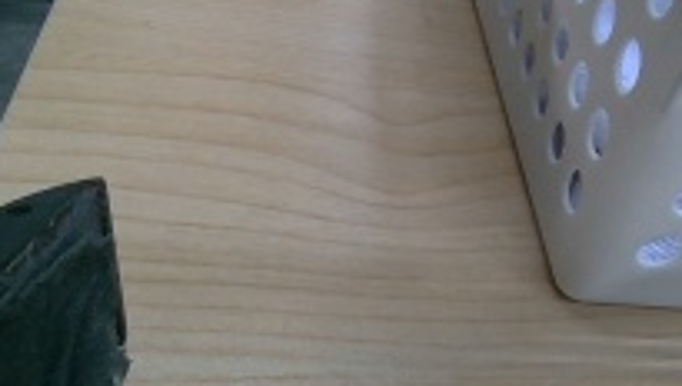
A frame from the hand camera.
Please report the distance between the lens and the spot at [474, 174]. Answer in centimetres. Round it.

about 18 centimetres

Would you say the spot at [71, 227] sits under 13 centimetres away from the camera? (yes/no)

yes

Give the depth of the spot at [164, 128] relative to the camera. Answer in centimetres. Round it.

about 17 centimetres

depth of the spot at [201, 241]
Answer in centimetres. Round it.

about 15 centimetres

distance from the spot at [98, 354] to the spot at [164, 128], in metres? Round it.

about 0.09 metres

